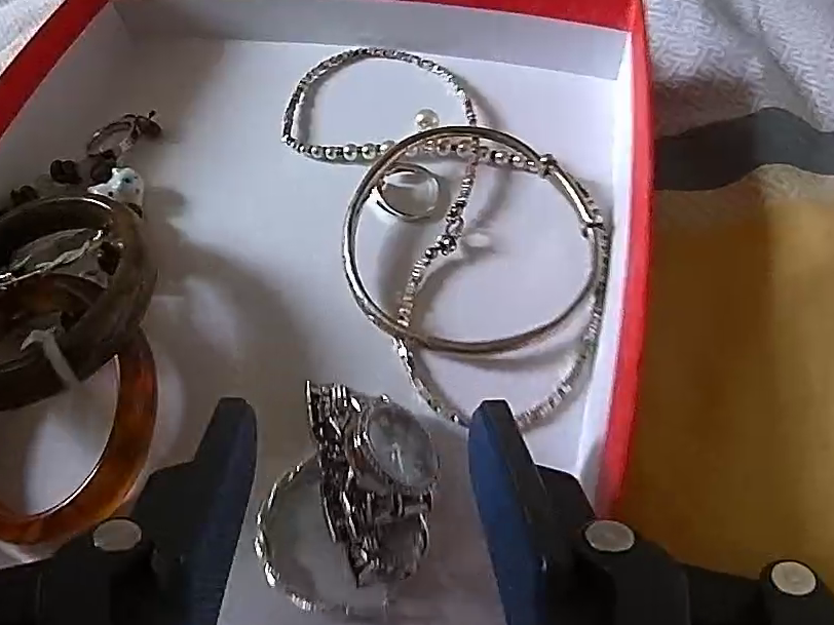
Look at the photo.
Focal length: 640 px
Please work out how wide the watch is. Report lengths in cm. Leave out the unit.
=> 2.7
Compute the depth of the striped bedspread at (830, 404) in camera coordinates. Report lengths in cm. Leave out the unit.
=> 11.9
